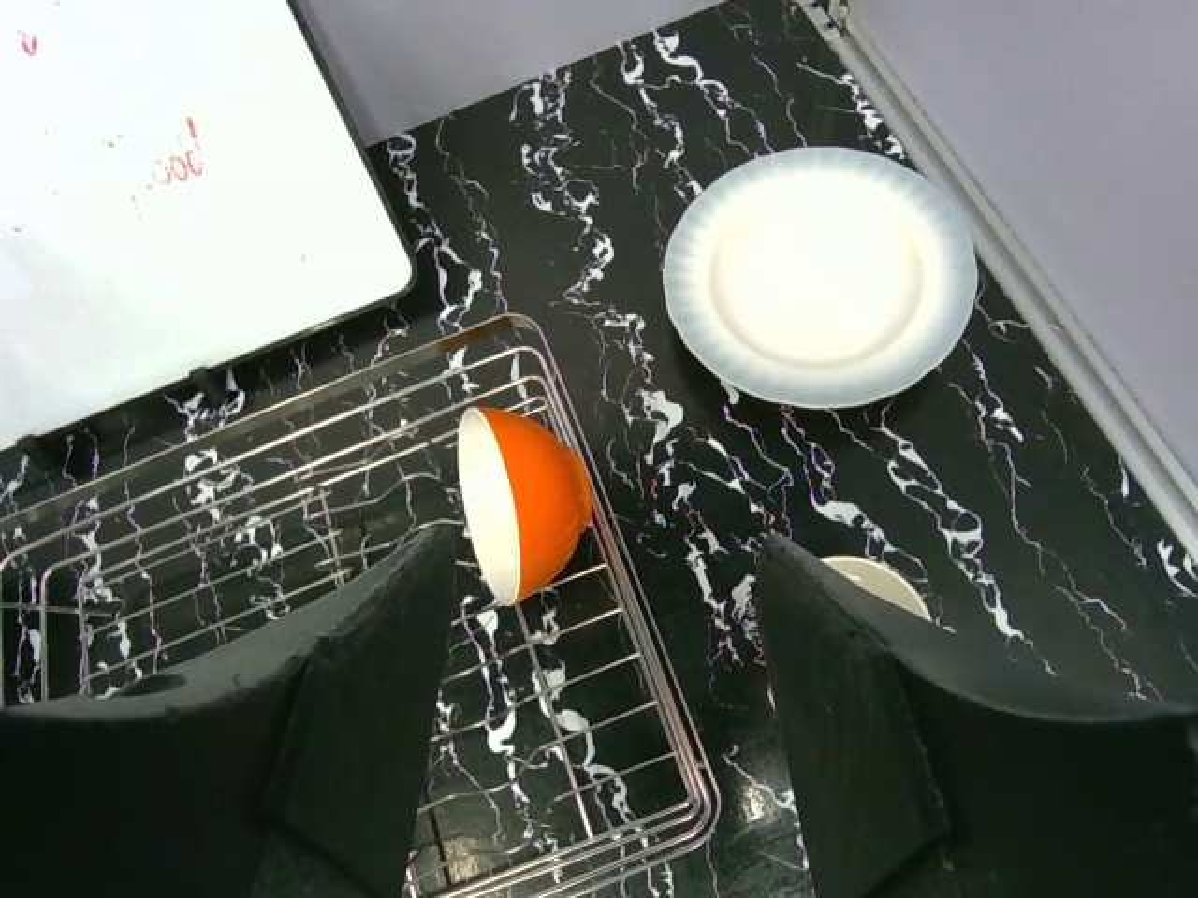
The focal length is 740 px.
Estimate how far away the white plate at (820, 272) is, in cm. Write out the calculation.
Actual span ≈ 20.8 cm
Edge pixels: (663, 277), (976, 277)
Span in the image = 976 - 663 = 313 px
Depth = focal length × actual span / span in the image = 740 × 20.8 / 313 = 49.2 cm
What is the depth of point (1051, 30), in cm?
46.5
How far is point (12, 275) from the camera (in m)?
0.51
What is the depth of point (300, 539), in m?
0.54
